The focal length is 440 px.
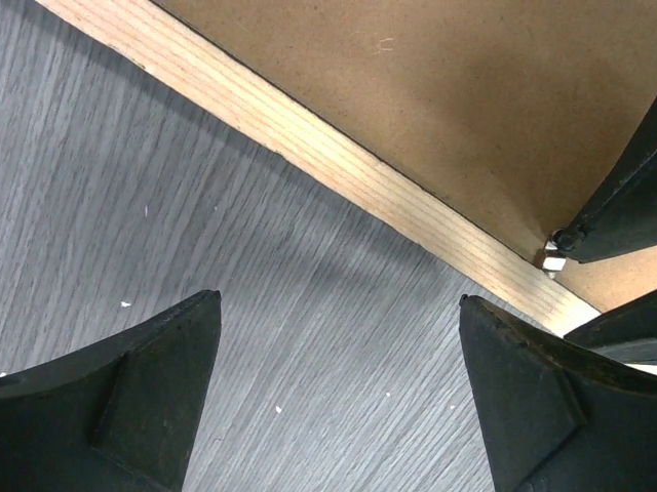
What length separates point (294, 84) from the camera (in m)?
0.122

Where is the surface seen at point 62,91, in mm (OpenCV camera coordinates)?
(-76, -44, 129)

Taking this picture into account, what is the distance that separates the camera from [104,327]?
0.161 metres

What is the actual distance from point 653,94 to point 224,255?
145 mm

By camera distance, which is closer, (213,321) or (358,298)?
(213,321)

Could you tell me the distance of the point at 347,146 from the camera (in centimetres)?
12.8

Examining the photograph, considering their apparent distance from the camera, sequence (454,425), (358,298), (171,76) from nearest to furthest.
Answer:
(171,76) < (358,298) < (454,425)

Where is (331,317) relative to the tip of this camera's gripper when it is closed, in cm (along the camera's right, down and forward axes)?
(-0.3, 0.8, 1.7)

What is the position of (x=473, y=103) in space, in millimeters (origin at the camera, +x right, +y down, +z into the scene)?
(42, -42, 127)

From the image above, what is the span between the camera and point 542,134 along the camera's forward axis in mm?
132

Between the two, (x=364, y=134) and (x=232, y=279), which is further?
(x=232, y=279)

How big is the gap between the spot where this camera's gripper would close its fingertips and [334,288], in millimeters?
12

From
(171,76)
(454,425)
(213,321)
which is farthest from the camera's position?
(454,425)

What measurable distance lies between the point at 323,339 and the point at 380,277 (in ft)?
0.109

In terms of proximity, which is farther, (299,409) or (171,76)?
(299,409)

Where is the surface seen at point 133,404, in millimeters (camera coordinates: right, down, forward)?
(-39, 32, 90)

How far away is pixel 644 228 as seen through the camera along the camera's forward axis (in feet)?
0.399

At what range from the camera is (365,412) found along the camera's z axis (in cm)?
18.6

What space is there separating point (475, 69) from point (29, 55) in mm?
124

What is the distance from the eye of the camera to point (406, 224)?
0.444ft

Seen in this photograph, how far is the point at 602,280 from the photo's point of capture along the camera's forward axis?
15.6 centimetres

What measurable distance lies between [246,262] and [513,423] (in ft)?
0.315

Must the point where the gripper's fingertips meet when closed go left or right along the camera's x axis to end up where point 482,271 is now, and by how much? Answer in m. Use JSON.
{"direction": "right", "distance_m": 0.047}

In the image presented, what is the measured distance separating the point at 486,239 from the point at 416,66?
0.058m

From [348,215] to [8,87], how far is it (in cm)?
10.5

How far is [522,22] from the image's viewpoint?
0.392 ft

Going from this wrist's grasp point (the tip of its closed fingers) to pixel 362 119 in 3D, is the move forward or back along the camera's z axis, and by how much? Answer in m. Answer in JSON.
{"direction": "back", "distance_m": 0.022}
